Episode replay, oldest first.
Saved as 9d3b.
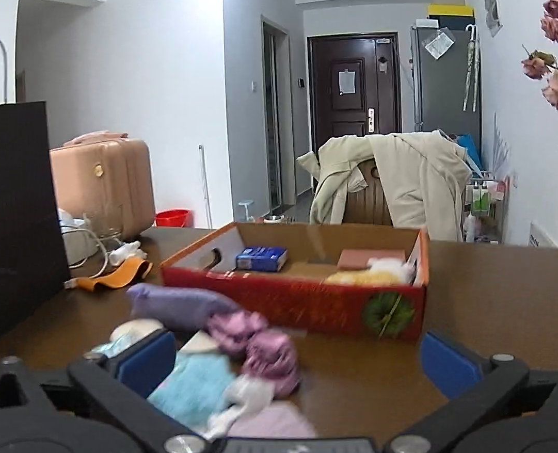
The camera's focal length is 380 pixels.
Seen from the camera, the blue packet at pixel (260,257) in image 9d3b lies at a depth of 618 millimeters.
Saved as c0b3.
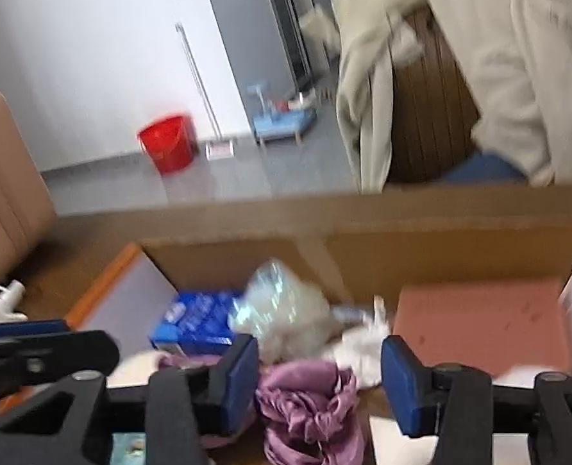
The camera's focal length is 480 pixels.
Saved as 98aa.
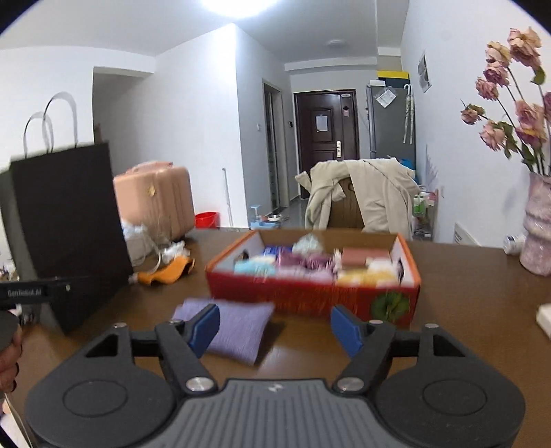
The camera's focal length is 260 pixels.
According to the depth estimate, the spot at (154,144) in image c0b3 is 2837 millimeters from the camera.
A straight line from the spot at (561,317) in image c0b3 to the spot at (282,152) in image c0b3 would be 2496 millimeters long.
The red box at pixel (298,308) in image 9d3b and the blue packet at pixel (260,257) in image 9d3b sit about 203 millimeters from each other.
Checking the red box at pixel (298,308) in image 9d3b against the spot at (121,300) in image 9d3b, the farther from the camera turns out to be the spot at (121,300) in image 9d3b.
